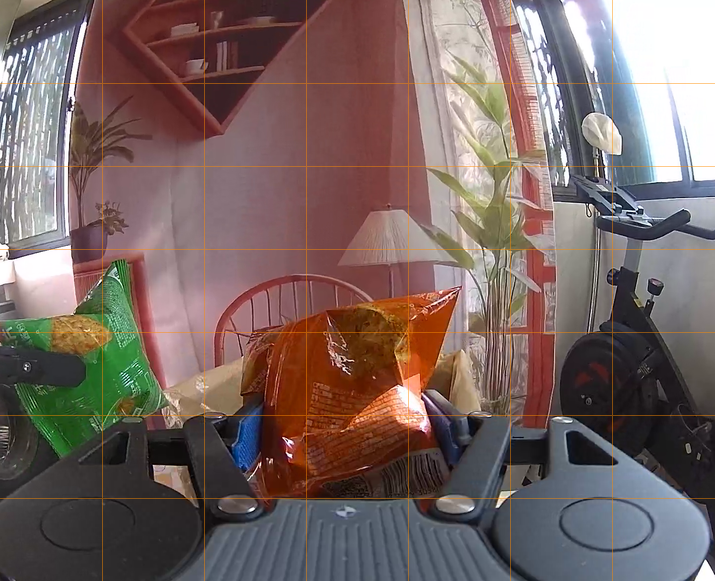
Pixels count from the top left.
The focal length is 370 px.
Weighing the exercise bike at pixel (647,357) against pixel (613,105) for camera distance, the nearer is the exercise bike at pixel (647,357).
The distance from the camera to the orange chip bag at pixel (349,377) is 4.6 in.
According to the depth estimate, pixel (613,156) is 49.8 in from the camera.
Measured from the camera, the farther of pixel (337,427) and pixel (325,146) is pixel (325,146).
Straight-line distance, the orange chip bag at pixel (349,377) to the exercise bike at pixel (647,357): 43.5 in.
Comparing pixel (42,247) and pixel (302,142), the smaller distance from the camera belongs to pixel (302,142).
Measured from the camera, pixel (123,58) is 25.2 in away.
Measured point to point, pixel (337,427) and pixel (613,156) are 68.6 in apart.
